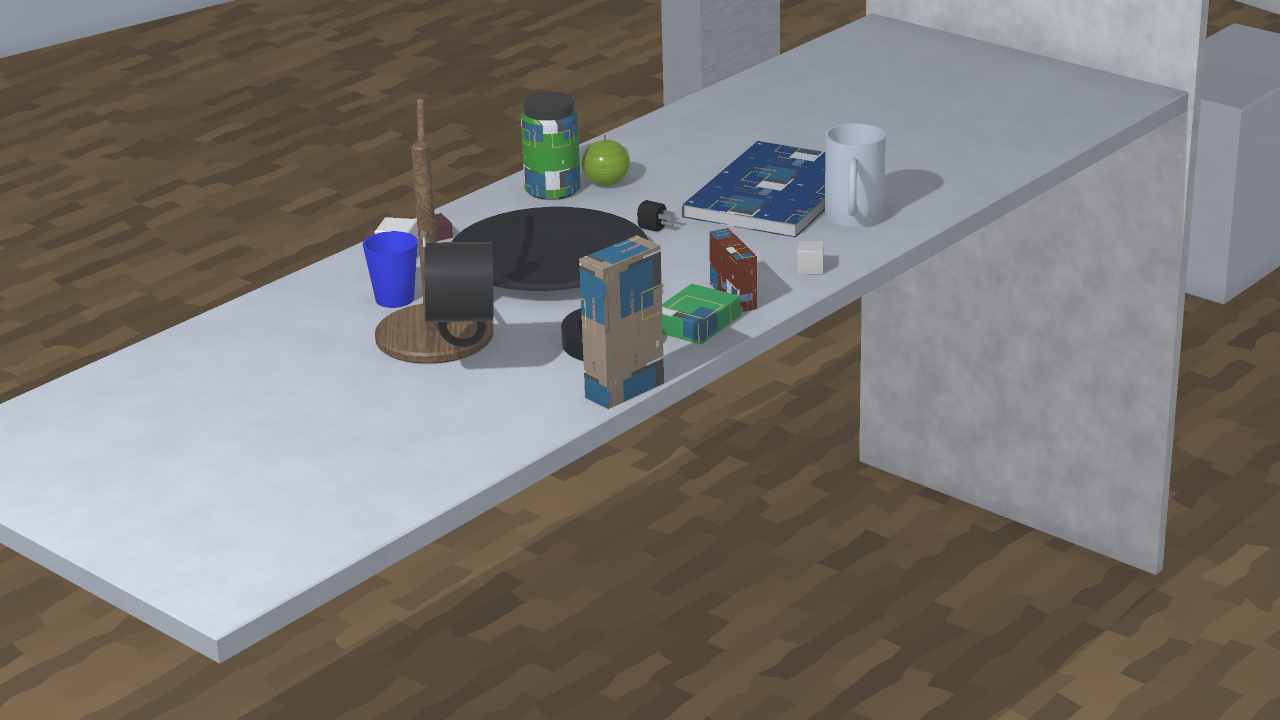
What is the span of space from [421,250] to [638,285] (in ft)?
0.956

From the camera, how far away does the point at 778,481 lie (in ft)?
13.797

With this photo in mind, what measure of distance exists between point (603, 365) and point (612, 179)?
23.78 inches

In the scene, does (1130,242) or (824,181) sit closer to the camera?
(824,181)

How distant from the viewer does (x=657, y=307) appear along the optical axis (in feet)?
8.997

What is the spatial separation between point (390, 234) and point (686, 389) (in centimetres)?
44.0

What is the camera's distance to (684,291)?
9.650 feet

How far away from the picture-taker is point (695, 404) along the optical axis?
4459 millimetres

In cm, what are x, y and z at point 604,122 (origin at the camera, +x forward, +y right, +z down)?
(568.5, -8.2, -54.7)

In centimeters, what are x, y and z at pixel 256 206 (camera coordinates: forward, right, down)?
(531.0, -82.5, -33.0)

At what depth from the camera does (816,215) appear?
319.0 centimetres

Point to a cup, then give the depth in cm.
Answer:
[392,267], 295.3 cm

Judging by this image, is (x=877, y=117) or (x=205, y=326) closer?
(x=205, y=326)

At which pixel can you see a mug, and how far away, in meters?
(854, 174), 3.095 meters

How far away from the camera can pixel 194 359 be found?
287.8 centimetres

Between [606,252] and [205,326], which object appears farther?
[205,326]

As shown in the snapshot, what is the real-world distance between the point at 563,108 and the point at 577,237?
0.602 feet

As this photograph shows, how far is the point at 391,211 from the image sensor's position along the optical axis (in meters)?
5.266

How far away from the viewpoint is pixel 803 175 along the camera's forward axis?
3.265m
